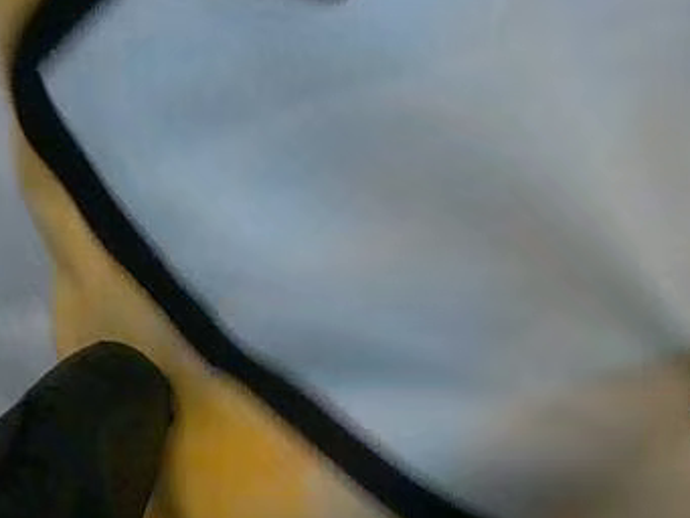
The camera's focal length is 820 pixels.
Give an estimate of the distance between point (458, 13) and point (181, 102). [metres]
Somewhere around 0.034m.

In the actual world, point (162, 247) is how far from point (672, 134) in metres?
My estimate is 0.063m.

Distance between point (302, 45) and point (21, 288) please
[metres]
My estimate is 0.062m.

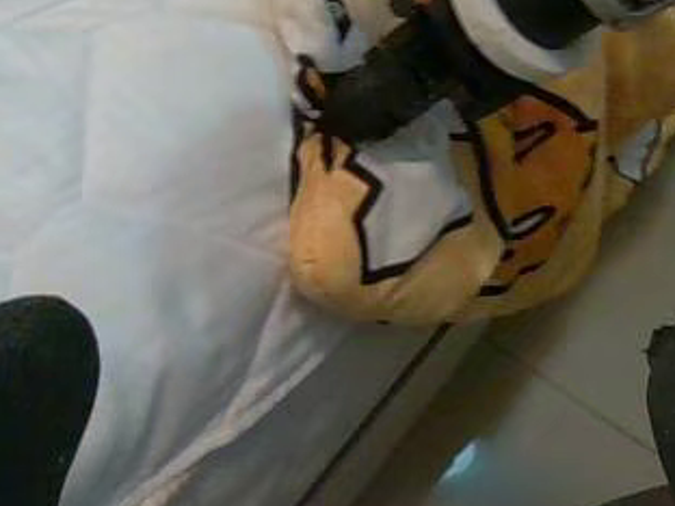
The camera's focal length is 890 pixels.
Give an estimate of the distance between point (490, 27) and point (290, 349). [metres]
Somewhere around 0.162m.

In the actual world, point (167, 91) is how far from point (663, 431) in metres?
My estimate is 0.288m.

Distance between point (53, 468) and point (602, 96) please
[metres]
My estimate is 0.416m.

